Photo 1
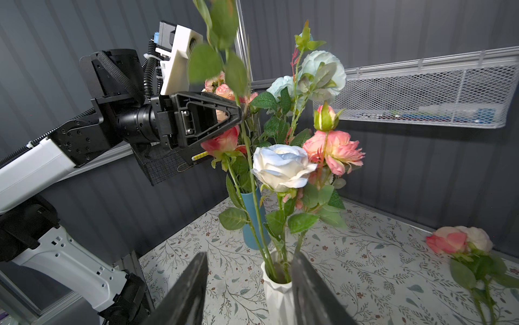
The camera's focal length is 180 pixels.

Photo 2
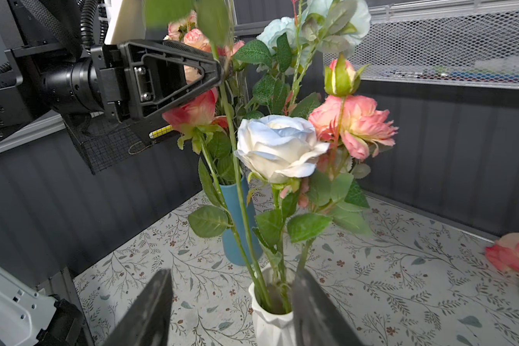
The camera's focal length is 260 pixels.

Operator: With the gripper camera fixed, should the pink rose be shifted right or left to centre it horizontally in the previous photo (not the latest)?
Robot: Left.
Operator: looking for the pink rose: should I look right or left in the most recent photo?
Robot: Right.
